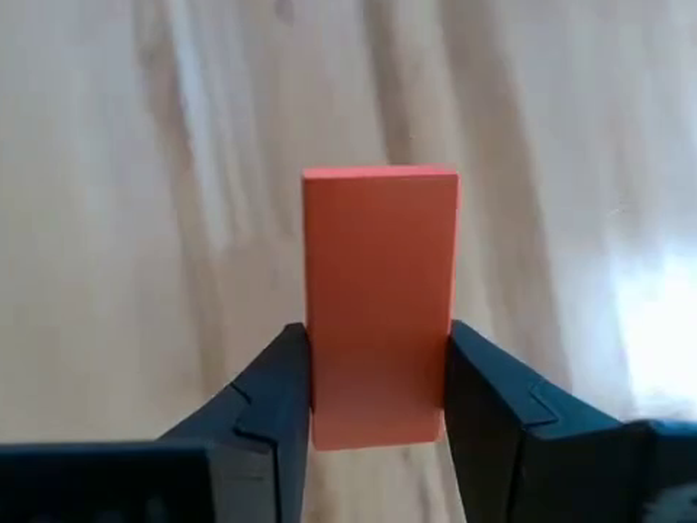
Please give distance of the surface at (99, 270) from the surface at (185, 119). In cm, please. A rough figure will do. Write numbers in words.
Seven centimetres

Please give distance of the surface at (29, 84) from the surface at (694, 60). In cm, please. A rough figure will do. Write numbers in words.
Thirty-eight centimetres

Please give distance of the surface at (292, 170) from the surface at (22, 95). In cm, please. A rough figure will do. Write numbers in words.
Eleven centimetres

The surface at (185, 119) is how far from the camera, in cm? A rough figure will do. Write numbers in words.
Nineteen centimetres

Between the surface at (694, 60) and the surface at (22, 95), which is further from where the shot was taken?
The surface at (694, 60)

